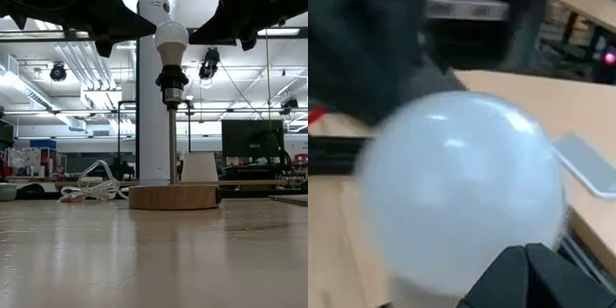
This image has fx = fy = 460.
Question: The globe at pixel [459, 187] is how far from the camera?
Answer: 4.7 inches.

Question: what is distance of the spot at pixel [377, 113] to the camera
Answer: 6.0 inches.

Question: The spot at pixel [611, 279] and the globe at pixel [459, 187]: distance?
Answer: 19.5 inches.

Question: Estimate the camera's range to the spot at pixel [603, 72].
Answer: 124.5 inches.

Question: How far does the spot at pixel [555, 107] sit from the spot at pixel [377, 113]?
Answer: 35.6 inches.

